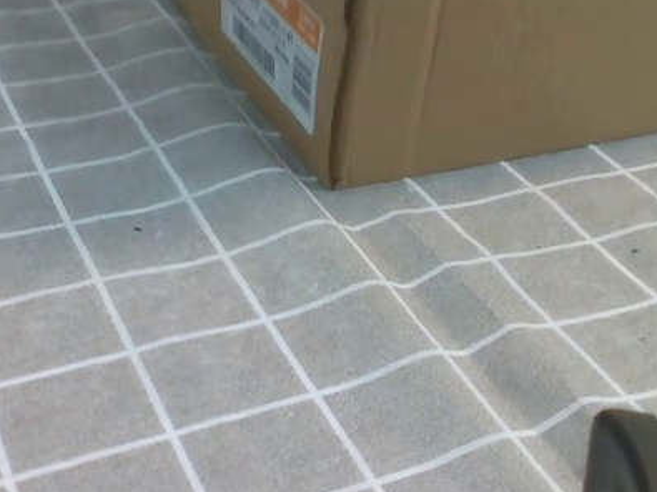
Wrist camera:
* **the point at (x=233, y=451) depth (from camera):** 0.296 metres
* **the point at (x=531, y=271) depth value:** 0.382 metres
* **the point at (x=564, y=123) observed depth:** 0.451 metres
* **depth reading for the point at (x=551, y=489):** 0.295 metres
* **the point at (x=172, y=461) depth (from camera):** 0.291 metres
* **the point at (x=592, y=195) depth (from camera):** 0.432 metres
